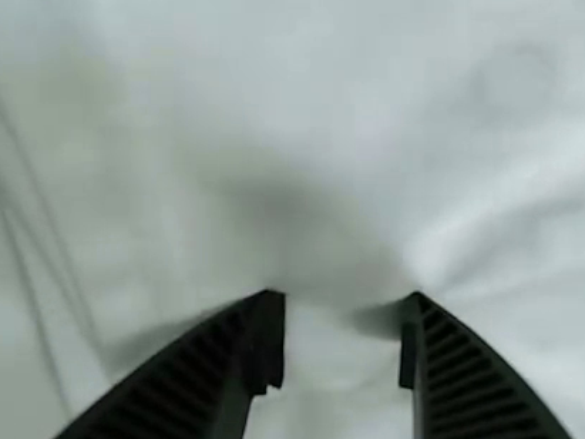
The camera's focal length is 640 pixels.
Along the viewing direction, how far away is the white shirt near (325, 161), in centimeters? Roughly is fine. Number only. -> 13
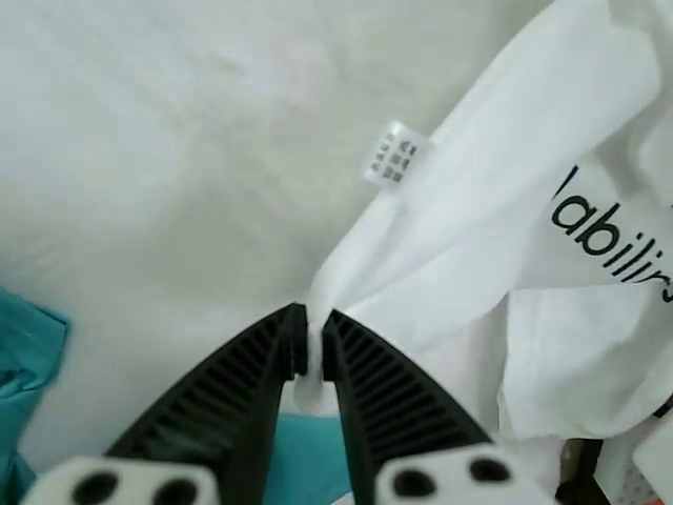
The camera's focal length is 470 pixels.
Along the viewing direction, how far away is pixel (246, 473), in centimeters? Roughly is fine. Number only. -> 9
